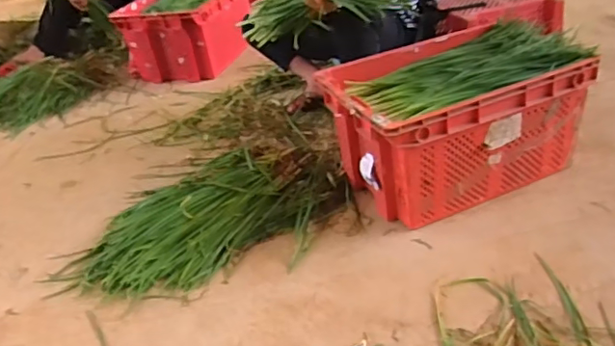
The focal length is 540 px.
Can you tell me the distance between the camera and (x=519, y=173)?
133.4cm

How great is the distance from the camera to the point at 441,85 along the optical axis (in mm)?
1292

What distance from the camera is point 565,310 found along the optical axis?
0.984 m

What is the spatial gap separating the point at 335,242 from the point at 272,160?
0.300 metres

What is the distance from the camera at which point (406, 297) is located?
1104mm

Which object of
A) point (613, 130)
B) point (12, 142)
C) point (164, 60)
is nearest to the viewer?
point (613, 130)

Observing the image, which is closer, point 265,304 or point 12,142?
point 265,304

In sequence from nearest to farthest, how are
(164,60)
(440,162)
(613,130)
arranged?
(440,162)
(613,130)
(164,60)

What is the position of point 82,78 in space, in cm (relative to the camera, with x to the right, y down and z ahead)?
(-96.0, -39.7, 243.5)

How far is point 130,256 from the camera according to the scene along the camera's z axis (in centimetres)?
129.5

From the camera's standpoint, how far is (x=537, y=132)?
4.227ft

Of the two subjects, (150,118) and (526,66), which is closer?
(526,66)

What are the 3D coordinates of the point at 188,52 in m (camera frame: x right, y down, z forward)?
(-0.476, -0.481, 2.274)

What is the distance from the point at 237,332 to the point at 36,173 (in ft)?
3.642

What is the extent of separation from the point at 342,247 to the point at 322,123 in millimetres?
621

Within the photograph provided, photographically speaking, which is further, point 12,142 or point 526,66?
point 12,142

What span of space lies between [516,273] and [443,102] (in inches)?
16.08

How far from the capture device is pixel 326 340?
3.418 ft

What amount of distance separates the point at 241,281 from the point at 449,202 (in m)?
0.527

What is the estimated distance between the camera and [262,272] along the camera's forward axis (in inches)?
49.13

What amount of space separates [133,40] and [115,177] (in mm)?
790

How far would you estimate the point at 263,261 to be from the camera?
128.1cm

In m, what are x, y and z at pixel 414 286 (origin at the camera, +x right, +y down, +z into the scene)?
(0.229, 0.244, 1.125)
